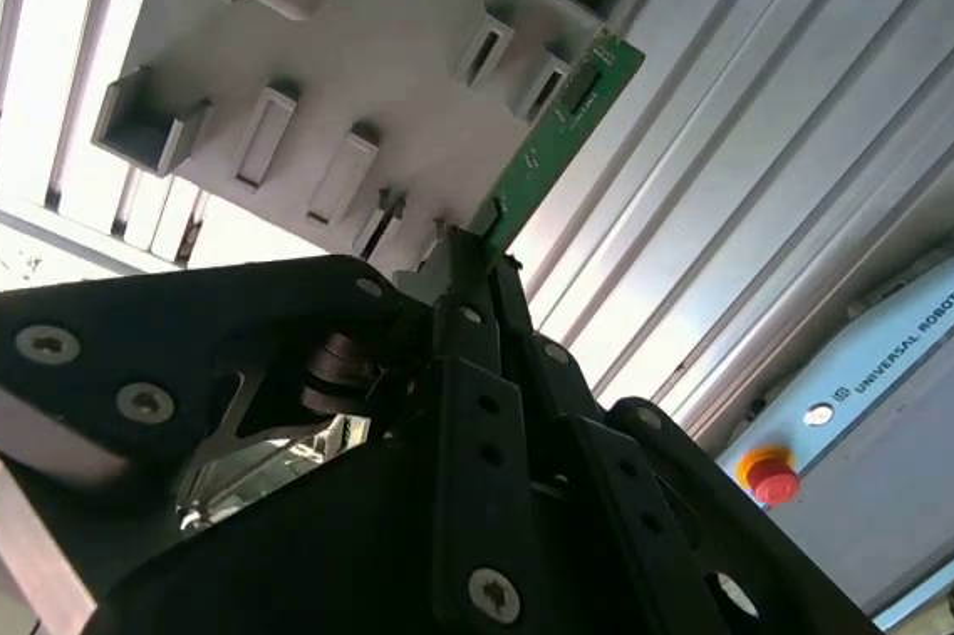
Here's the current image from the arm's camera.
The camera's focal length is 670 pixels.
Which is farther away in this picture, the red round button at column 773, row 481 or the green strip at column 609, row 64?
The red round button is more distant.
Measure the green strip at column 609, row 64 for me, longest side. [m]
It's 0.055 m long.
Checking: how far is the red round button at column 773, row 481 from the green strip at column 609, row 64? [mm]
Roughly 347 mm.
